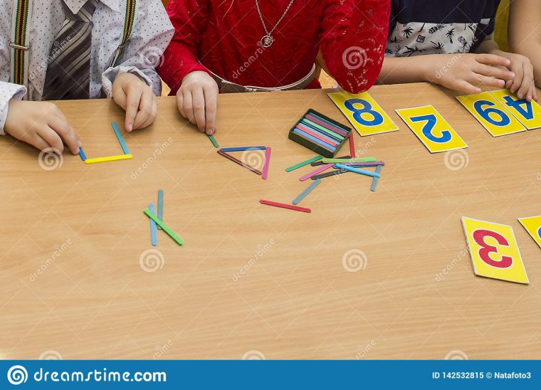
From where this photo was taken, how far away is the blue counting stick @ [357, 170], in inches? Approximately 41.3 in
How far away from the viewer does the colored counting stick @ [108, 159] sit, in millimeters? Approximately 1012 mm
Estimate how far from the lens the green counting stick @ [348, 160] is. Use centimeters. Approximately 106.4 cm
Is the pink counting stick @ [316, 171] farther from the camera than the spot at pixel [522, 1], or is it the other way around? The spot at pixel [522, 1]
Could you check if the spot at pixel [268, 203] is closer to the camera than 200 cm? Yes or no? Yes
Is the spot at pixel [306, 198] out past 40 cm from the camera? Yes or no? Yes
